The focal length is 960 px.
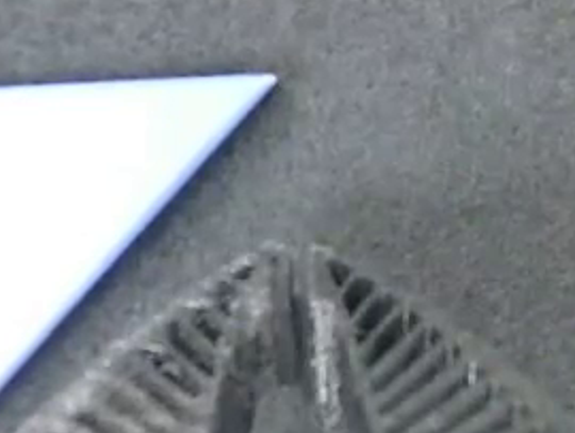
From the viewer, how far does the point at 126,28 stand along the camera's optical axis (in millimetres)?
137

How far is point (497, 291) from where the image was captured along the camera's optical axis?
143 mm

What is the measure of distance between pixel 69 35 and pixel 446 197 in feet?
0.191

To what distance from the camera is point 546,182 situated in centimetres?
14.1

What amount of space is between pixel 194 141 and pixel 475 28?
0.044 m

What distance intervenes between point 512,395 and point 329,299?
0.091ft

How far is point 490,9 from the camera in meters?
0.138

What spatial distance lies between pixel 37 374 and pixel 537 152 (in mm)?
79

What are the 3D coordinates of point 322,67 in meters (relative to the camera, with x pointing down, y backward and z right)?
(-0.022, -0.138, 0.005)

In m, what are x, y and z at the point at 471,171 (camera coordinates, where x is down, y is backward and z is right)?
(-0.007, -0.141, 0.027)

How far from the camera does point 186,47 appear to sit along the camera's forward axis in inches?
5.42

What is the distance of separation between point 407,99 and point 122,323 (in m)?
0.052

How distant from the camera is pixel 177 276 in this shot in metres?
0.141

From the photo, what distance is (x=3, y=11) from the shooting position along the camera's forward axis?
13.7cm

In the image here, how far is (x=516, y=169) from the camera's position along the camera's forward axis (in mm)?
141

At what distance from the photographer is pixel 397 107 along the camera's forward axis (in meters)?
0.139

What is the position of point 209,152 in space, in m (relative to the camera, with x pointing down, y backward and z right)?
(-0.009, -0.133, -0.010)

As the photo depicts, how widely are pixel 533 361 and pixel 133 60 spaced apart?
0.242 ft
